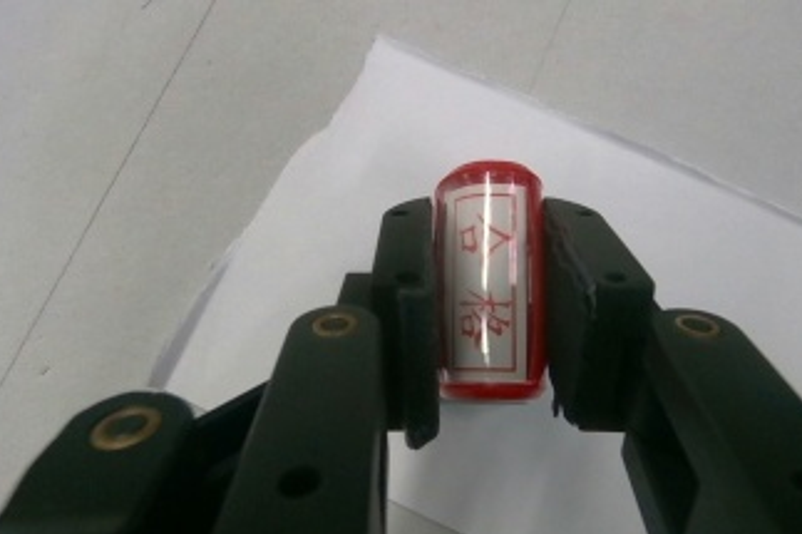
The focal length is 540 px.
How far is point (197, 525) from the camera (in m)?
0.064
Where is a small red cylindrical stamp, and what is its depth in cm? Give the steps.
Position in the image: (487, 194)
Edges: (487, 162), (492, 398)
Span in pixels = √((492 − 487)² + (398 − 162)²) = 236 px
Physical span ≈ 4.7 cm
Distance from the camera = focal length × physical span / span in pixels = 540 × 4.7 / 236 = 10.8 cm
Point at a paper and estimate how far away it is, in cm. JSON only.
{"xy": [520, 480], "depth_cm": 13.1}
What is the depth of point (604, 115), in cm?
14.6
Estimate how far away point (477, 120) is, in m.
0.145
